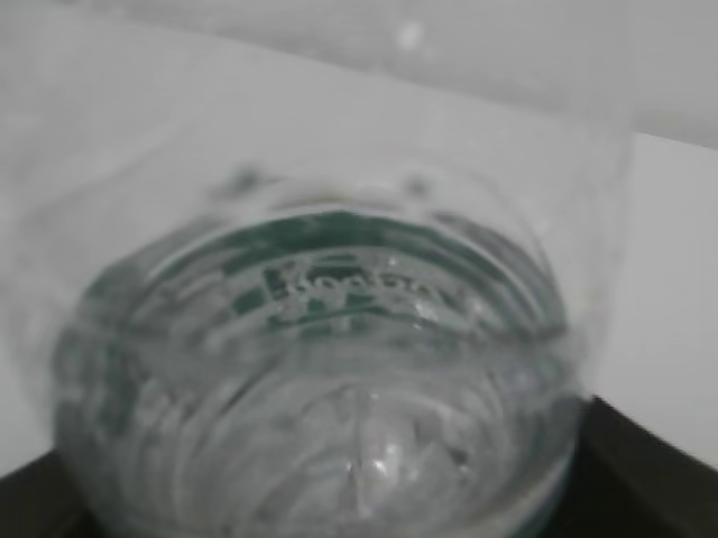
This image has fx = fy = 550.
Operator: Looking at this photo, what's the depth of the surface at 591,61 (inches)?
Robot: 12.5 inches
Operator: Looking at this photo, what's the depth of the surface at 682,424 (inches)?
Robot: 6.1 inches
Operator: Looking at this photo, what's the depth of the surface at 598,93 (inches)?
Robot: 12.7 inches
